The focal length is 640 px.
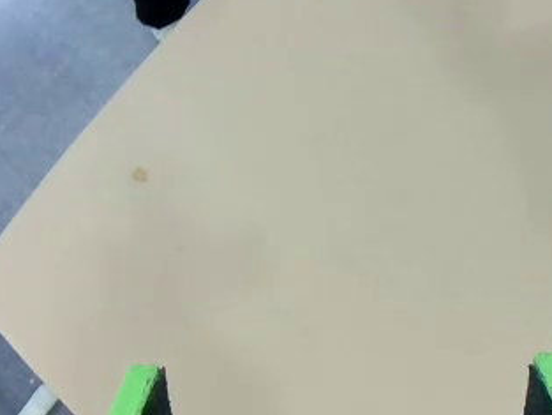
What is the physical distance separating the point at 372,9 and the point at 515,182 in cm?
27.2

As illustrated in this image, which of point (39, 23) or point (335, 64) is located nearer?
point (335, 64)

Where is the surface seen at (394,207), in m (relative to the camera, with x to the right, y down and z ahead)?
(0.127, 0.000, 0.681)

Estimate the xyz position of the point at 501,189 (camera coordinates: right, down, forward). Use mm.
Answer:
(244, -19, 665)

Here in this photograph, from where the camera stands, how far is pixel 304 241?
2.264ft

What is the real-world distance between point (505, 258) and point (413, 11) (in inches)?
12.44

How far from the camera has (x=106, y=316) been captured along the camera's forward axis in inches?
27.87

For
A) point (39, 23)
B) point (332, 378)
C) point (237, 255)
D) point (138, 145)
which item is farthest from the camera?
point (39, 23)

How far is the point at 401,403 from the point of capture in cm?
62.8

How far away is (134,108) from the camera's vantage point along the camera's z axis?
770 millimetres

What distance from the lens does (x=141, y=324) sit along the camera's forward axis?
69.9 centimetres

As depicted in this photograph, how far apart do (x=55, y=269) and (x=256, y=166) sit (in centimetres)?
27.0

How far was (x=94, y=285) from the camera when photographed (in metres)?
0.721

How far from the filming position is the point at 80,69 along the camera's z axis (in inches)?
72.71

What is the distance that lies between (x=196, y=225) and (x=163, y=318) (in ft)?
0.363

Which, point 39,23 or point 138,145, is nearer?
point 138,145

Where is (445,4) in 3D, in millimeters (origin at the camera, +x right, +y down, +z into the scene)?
(202, -247, 732)

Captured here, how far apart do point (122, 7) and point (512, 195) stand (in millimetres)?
1543

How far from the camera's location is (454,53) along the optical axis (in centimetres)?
71.4

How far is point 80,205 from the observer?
75.0 cm

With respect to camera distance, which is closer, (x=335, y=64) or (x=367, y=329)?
(x=367, y=329)

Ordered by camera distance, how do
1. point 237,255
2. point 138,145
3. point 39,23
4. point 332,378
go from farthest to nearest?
point 39,23 > point 138,145 > point 237,255 > point 332,378

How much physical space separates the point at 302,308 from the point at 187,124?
25.5cm
